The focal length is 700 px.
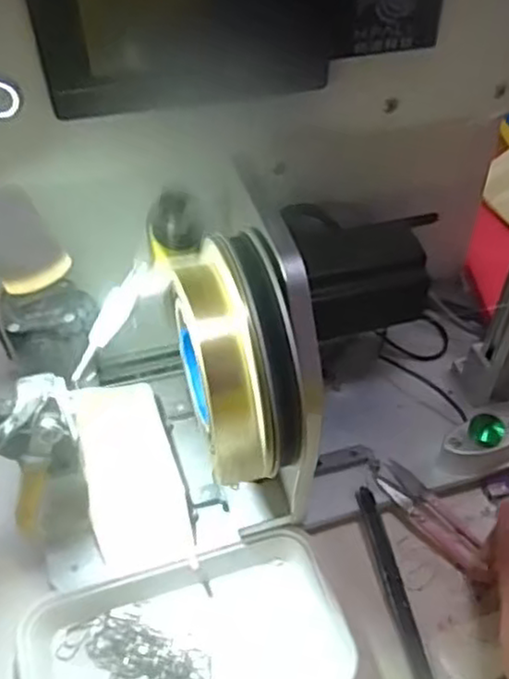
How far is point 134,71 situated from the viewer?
0.351 m

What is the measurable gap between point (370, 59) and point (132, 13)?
12.4 cm

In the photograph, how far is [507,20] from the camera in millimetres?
388

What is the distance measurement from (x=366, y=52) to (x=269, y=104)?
2.29 inches

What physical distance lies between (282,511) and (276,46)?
0.250 metres

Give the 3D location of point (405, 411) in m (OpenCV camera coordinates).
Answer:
(0.107, 0.051, 0.485)

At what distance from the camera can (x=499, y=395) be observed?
19.46 inches

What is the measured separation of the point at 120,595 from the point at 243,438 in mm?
157

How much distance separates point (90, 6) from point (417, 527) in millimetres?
330

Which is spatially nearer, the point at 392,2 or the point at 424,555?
the point at 392,2

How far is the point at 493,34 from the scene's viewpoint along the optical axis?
392 mm

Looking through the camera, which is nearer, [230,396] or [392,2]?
[230,396]

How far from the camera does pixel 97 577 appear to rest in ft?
1.342

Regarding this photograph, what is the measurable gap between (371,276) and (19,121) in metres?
0.218

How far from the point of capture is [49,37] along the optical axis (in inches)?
13.10

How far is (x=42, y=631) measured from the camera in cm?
39.4

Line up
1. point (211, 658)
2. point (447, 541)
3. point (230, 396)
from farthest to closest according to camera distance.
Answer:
point (447, 541), point (211, 658), point (230, 396)

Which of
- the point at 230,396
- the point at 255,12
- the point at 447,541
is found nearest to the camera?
the point at 230,396

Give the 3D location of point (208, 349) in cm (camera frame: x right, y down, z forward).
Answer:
(-1.9, 0.5, 30.5)

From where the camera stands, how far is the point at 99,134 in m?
0.365

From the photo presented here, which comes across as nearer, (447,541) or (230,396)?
(230,396)

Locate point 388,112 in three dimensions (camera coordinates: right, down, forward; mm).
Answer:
(77, -127, 409)

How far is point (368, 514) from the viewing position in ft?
1.412
